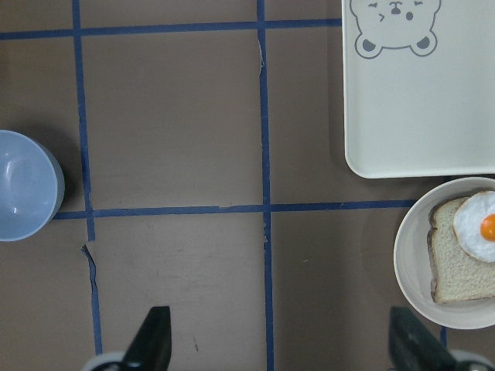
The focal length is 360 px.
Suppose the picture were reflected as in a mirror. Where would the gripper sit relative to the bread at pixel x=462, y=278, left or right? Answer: Right
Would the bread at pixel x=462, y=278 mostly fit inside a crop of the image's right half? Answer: Yes
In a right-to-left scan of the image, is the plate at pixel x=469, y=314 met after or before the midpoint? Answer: Before
